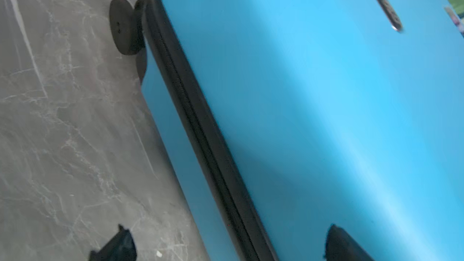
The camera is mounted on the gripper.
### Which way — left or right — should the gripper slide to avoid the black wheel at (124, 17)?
right

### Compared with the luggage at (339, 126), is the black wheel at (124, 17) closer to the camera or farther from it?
farther

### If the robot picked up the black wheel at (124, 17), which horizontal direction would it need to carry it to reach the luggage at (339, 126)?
right

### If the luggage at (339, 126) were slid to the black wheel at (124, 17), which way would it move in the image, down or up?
up

